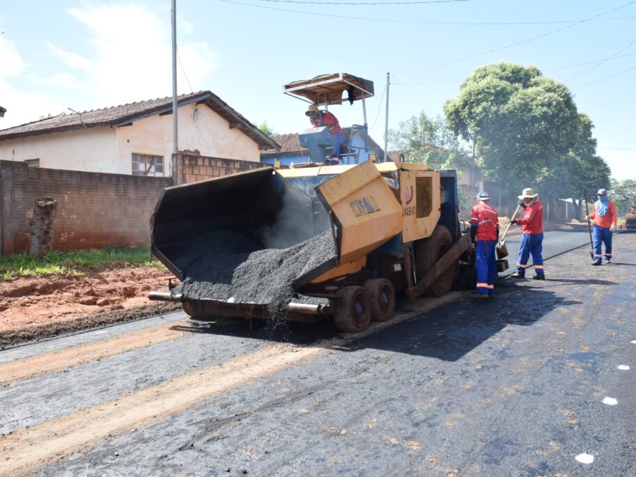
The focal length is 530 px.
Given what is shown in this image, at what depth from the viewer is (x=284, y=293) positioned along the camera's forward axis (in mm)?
5238

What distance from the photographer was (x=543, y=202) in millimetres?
35166

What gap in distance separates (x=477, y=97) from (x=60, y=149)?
2177 cm

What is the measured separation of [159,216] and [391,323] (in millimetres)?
2912

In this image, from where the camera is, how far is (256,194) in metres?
6.76

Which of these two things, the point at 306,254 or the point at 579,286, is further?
the point at 579,286

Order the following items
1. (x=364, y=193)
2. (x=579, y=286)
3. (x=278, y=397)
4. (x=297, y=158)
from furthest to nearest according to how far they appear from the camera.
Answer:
(x=297, y=158) > (x=579, y=286) > (x=364, y=193) > (x=278, y=397)

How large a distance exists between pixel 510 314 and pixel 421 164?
7.29 ft

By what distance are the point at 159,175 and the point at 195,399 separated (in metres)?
13.2

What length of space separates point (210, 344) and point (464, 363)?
2.40 meters

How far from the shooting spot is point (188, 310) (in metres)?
6.13

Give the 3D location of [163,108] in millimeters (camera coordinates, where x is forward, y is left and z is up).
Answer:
(15368, 4448, 3751)

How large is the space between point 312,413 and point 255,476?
2.63 ft

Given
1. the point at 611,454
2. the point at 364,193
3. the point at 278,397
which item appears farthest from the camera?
the point at 364,193

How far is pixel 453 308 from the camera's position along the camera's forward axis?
667 centimetres

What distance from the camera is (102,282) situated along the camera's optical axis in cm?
853

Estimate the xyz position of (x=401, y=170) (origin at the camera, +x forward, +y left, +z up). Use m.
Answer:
(6.14, -0.97, 0.79)

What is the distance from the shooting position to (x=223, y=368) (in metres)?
4.44

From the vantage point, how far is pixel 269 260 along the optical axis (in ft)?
19.1

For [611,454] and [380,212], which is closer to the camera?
[611,454]

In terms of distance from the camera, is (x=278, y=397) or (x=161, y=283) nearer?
(x=278, y=397)

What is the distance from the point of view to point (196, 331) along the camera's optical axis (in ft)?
18.9

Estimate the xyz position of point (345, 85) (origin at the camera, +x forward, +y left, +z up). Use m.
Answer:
(7.51, -0.39, 2.17)
